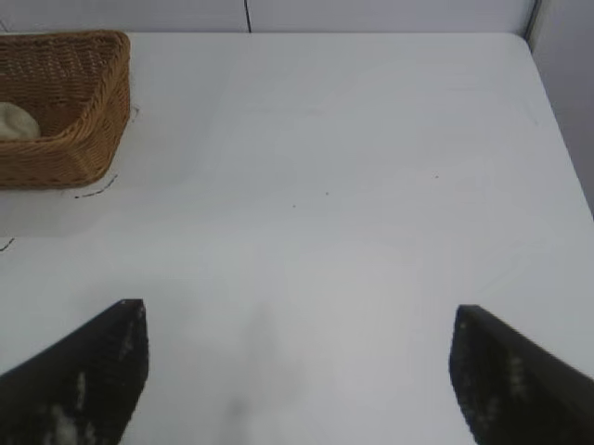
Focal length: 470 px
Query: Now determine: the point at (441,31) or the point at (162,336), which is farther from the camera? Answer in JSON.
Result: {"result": "point at (441,31)"}
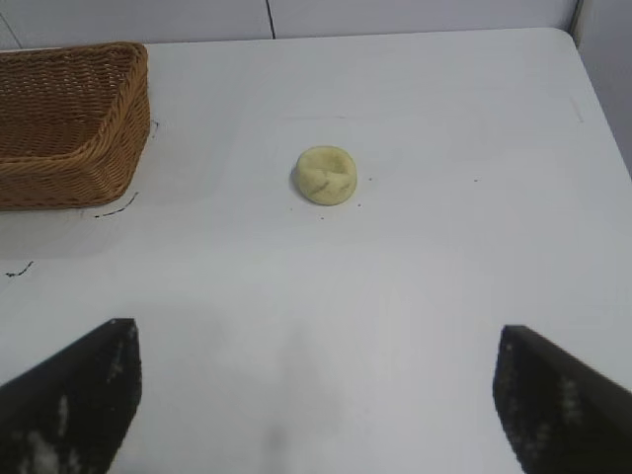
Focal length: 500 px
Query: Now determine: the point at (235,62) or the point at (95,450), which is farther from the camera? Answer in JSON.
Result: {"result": "point at (235,62)"}
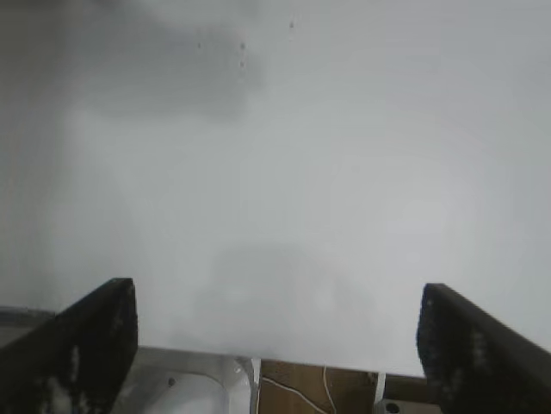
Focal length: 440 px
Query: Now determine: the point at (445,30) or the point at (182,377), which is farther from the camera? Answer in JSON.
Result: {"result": "point at (182,377)"}
